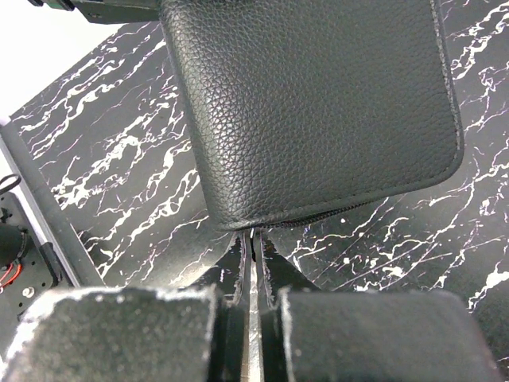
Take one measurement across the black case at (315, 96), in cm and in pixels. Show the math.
Actual size: about 9.8 cm
Endpoints: (189, 120), (449, 71)
Size in pixels = sqrt((449 - 189)^2 + (120 - 71)^2) = 265 px
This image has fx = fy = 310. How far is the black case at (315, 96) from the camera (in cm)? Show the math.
Distance = focal length * actual size / size in pixels = 310 * 9.8 / 265 = 11.5 cm
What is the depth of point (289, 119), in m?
0.111
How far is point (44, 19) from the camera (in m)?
0.545
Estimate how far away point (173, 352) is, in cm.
3.0
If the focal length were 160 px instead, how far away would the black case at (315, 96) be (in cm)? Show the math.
Distance = focal length * actual size / size in pixels = 160 * 9.8 / 265 = 5.9 cm
